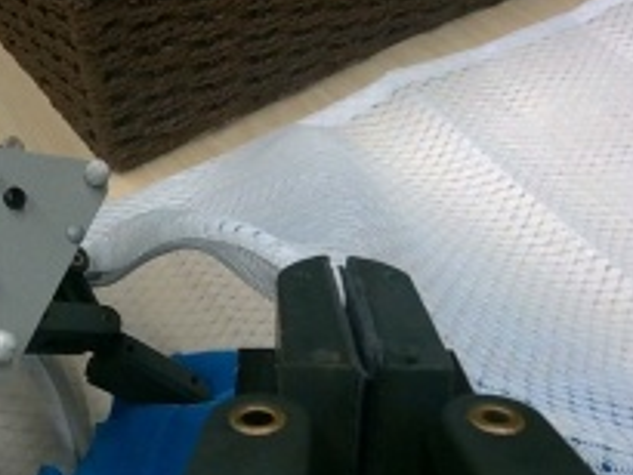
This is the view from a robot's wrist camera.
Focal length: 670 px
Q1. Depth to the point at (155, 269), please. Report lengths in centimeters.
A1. 28.5

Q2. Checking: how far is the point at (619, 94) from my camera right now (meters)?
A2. 0.374

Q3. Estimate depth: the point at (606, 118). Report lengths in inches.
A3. 14.2

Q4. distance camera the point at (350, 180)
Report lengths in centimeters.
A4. 32.2

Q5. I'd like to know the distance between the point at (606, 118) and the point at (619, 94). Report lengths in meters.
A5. 0.025

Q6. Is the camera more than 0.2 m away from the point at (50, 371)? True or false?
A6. True.

